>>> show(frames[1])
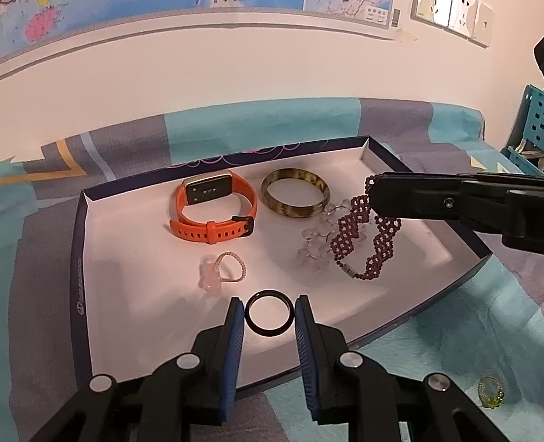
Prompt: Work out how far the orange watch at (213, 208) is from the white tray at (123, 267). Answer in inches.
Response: Roughly 3.5 in

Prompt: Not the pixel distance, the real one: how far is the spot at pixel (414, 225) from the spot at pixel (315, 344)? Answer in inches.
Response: Roughly 8.1 in

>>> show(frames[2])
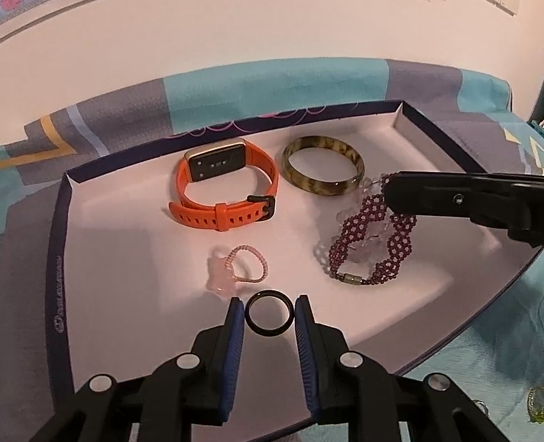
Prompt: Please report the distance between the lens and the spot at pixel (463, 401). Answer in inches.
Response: Roughly 2.1 in

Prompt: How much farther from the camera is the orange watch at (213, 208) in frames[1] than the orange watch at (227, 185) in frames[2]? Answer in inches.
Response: 1.8 in

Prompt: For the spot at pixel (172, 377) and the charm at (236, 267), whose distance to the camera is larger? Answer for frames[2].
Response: The charm at (236, 267)

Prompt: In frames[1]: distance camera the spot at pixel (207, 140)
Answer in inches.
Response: Roughly 12.1 in

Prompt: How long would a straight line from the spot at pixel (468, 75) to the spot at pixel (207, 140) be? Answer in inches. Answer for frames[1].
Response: Roughly 20.1 in

